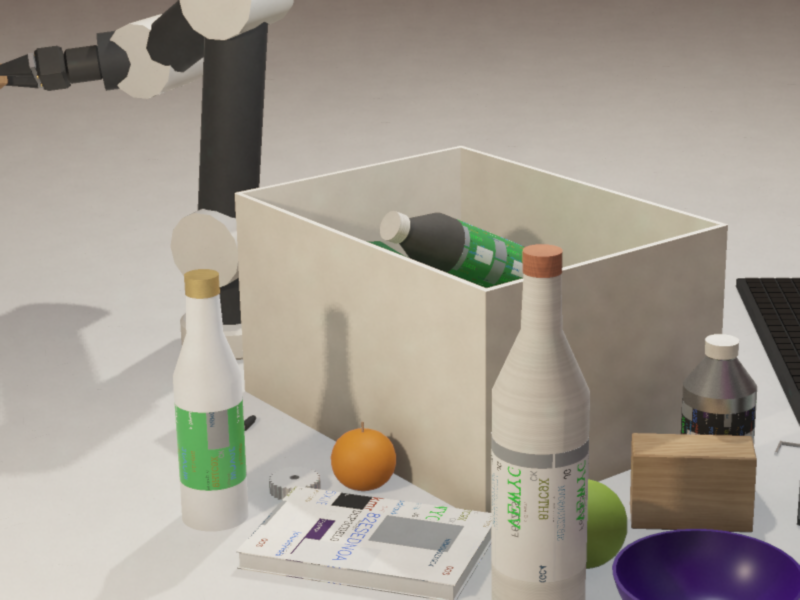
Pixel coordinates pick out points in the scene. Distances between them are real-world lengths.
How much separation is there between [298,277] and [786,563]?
57.5 cm

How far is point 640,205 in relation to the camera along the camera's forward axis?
167.8 centimetres

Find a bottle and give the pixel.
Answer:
(455,248)

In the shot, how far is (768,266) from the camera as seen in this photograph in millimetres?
2168

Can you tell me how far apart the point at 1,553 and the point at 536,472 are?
19.37 inches

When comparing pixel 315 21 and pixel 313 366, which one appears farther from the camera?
pixel 315 21

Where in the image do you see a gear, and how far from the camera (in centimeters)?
(292, 479), 157.1 centimeters

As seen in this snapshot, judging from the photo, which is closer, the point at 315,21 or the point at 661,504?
the point at 661,504

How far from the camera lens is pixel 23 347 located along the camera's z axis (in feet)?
6.348

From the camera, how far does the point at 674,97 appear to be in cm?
309.9

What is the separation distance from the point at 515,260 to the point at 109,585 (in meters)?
0.559

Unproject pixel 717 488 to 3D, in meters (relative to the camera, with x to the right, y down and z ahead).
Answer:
(0.276, 0.164, 1.464)

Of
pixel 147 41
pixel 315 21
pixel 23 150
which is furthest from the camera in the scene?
pixel 315 21

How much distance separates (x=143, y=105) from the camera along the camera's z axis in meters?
3.107

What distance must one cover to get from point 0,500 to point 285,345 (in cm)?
32.7

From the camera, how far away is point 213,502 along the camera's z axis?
148.6 centimetres

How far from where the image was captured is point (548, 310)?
1.267 m

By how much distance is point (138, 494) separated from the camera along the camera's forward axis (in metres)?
1.568

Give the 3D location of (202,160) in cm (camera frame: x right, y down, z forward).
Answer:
(-21.6, -15.3, 184.2)
